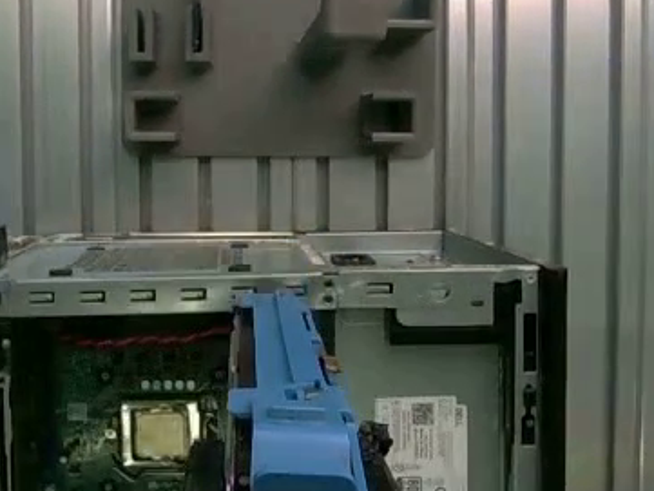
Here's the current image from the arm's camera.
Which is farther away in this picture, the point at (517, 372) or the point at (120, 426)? the point at (120, 426)
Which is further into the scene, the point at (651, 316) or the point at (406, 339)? the point at (651, 316)
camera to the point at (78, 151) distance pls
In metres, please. 0.458 m
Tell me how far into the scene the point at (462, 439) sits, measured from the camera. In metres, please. 0.350 m
